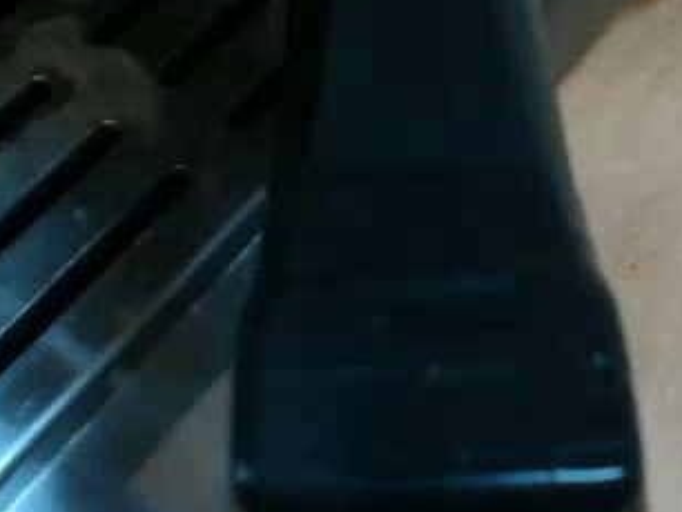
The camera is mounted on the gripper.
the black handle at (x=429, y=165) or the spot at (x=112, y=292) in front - the black handle at (x=429, y=165)
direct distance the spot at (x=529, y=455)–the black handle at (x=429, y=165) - 2.4 cm
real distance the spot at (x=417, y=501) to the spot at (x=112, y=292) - 15.5 cm
